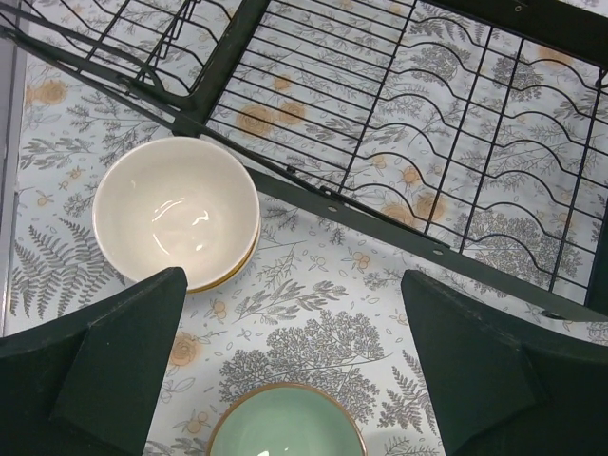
Compare the spot at (559, 72) with the spot at (79, 270): which one is closer to the camera?
(A) the spot at (79, 270) (B) the spot at (559, 72)

A

How distant is the spot at (559, 72) from the spot at (508, 249)?
(A) 0.130m (B) 0.224m

B

So how far away from us is the spot at (294, 79) in this picture?
(A) 0.687m (B) 0.410m (C) 0.245m (D) 1.151m

B

Does the spot at (594, 200) appear deeper in the image than the spot at (439, 290)?
(A) Yes (B) No

A

How far does the spot at (282, 57) lie from the point of view of this shot?
(A) 0.178m (B) 0.272m (C) 0.416m (D) 0.117m

C

Give me the range from the camera to the spot at (508, 249).
(A) 0.645m (B) 0.373m

B

What is the direct line distance between the spot at (79, 270) and the spot at (594, 200)?
(A) 0.529m (B) 0.974m (C) 0.288m (D) 0.156m

A

